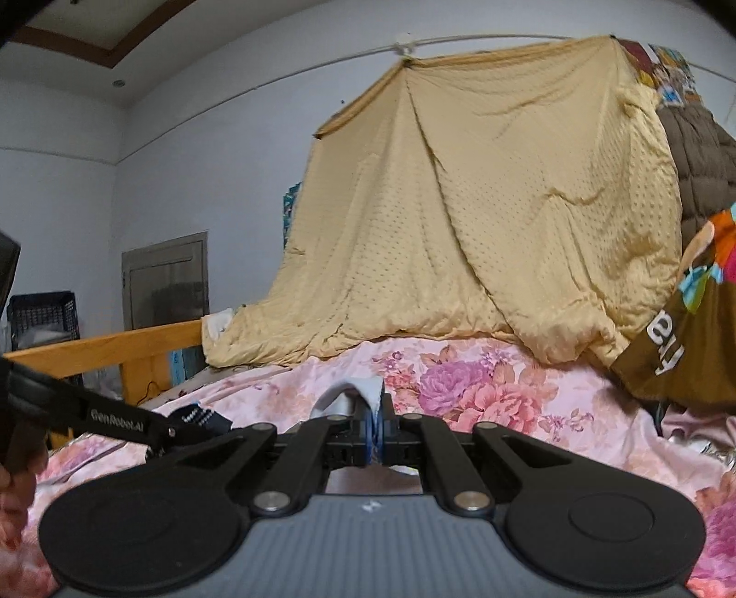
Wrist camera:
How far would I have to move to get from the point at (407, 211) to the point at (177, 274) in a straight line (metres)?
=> ~1.348m
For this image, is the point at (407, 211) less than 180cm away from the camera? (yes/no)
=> yes
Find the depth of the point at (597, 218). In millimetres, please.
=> ~706mm
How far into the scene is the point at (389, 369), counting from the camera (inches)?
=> ~25.7in
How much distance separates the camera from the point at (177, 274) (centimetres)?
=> ~161.2cm
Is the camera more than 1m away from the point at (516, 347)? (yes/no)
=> no
